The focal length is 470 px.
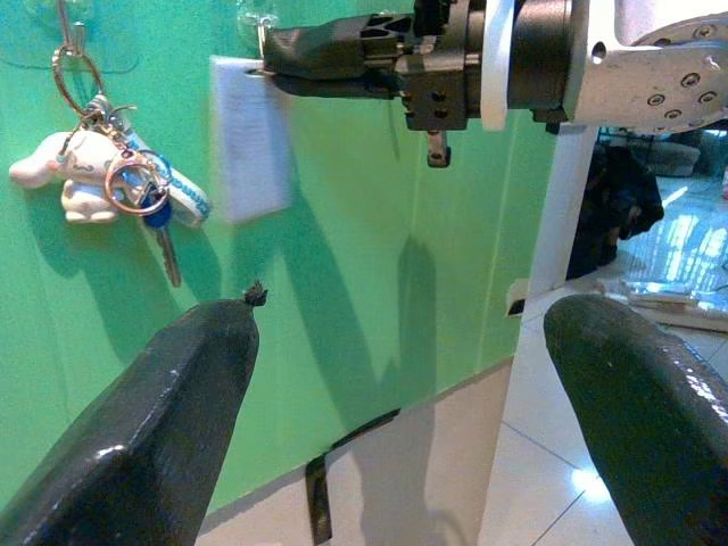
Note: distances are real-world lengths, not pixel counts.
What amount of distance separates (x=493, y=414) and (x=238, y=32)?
0.51 m

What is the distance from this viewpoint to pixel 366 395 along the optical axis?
1.286 feet

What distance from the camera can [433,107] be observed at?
0.639 feet

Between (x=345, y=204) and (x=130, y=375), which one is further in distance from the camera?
(x=345, y=204)

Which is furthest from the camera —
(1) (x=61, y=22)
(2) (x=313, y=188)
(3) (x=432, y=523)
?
(3) (x=432, y=523)

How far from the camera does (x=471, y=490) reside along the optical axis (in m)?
0.62

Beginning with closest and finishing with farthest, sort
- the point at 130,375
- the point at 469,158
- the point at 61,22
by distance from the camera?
the point at 130,375 → the point at 61,22 → the point at 469,158

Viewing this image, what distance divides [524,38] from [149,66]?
0.17 meters

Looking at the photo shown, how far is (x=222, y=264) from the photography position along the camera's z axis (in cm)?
26.1

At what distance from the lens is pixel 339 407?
372mm

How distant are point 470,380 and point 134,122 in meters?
0.41

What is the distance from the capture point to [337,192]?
0.30m

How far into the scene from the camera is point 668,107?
0.578 ft

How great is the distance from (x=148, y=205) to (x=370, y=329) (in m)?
0.21

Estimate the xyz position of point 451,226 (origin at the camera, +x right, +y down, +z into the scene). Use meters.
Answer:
(0.070, -0.040, 0.392)

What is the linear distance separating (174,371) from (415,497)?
0.51 meters

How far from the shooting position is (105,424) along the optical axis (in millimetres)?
60

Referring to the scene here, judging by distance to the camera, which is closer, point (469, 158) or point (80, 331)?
point (80, 331)

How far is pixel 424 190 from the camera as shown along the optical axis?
0.36 meters

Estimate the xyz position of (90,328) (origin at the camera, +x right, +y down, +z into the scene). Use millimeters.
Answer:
(-135, 26, 226)

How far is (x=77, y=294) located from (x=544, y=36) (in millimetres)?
229

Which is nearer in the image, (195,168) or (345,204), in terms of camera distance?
(195,168)

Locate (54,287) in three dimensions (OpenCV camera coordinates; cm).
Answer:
(-14.2, 0.6, 21.0)
